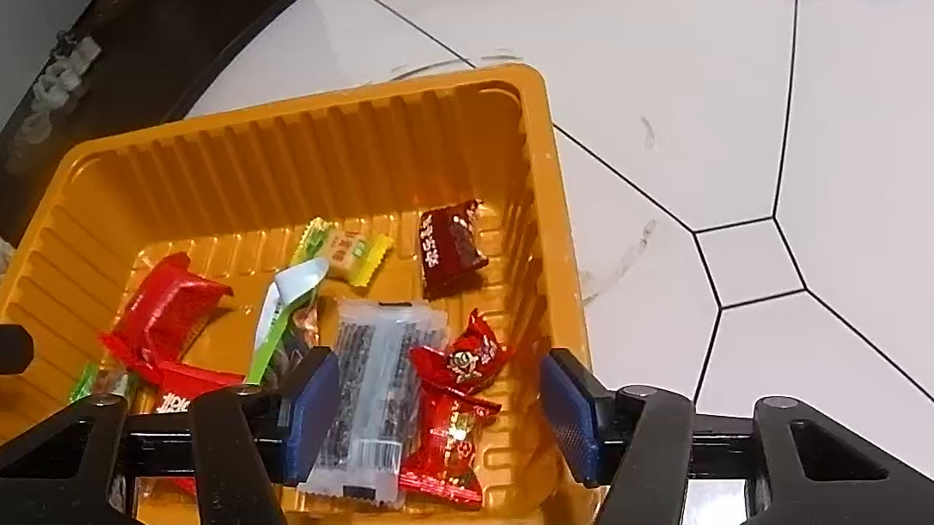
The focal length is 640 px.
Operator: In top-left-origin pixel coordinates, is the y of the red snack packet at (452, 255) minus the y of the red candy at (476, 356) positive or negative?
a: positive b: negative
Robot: b
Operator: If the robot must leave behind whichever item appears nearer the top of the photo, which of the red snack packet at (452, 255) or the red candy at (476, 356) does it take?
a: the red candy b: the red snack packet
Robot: a
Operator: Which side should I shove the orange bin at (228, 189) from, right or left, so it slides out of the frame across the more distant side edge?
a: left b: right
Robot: a
